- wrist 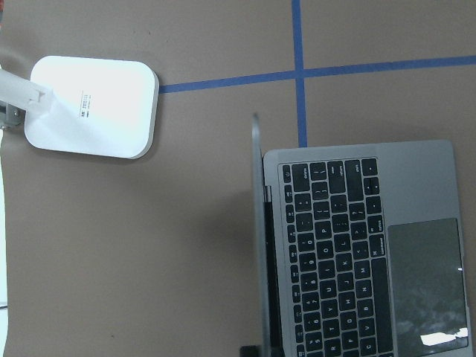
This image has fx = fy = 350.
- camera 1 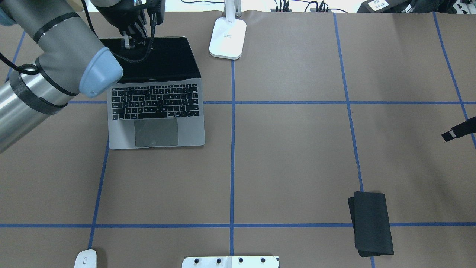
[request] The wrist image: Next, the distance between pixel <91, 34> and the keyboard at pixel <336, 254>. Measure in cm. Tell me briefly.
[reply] About 41.2 centimetres, straight-line.
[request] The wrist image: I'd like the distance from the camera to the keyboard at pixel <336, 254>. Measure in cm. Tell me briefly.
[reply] Close to 37.9 centimetres.
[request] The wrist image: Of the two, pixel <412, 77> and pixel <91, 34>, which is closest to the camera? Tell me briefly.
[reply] Pixel <412, 77> is the nearer one.
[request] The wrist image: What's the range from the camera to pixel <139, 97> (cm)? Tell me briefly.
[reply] Approximately 42.8 centimetres.
